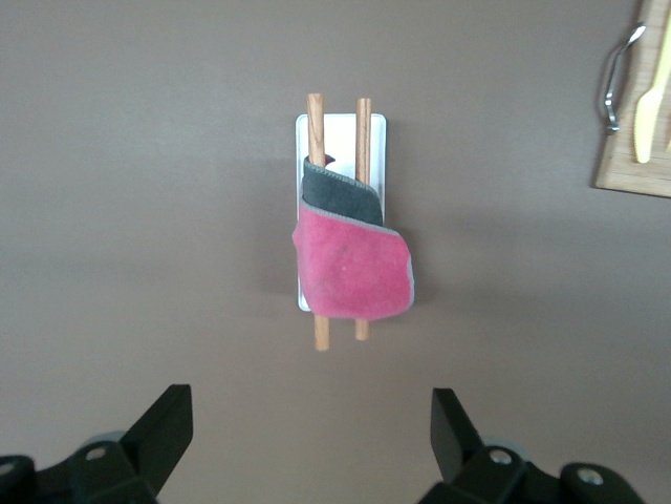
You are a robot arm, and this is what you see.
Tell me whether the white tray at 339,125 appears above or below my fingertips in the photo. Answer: above
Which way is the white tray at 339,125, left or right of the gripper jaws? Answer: right
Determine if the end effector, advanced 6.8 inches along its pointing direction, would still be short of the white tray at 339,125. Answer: yep
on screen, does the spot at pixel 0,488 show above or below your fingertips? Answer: below
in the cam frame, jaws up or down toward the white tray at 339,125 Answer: up
